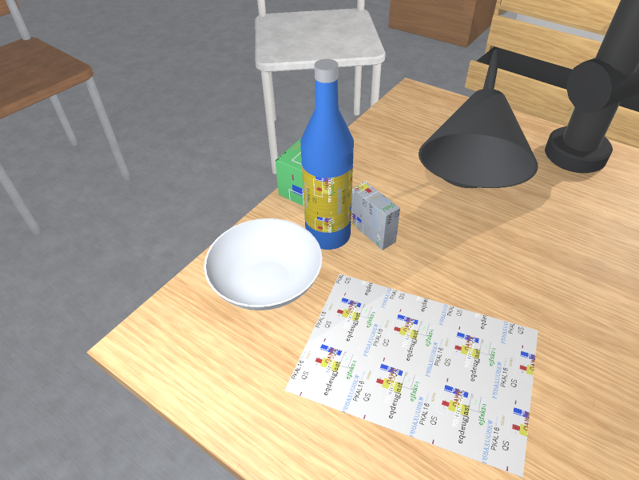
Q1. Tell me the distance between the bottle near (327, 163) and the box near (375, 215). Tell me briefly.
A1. Going straight from the bottle near (327, 163) to the box near (375, 215) covers 13.7 centimeters.

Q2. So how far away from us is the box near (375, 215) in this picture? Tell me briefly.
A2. In this image, the depth of the box near (375, 215) is roughly 77.6 centimeters.

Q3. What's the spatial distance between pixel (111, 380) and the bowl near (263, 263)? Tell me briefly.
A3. The distance of pixel (111, 380) from the bowl near (263, 263) is about 81.3 centimeters.

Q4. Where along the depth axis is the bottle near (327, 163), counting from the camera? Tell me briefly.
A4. From where the picture was taken, the bottle near (327, 163) is about 68.3 centimeters away.

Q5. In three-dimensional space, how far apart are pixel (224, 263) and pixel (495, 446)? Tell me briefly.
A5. The vector from pixel (224, 263) to pixel (495, 446) has a length of 45.1 centimeters.

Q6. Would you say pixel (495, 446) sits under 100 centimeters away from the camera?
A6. yes

